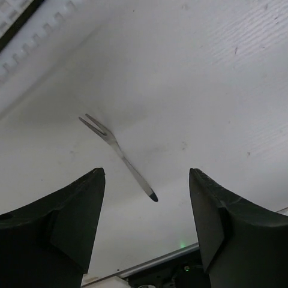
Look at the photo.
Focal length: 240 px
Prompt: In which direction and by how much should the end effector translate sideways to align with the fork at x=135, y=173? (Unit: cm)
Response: 1.1 cm to the left

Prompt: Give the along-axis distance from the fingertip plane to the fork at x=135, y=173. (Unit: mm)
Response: 39 mm

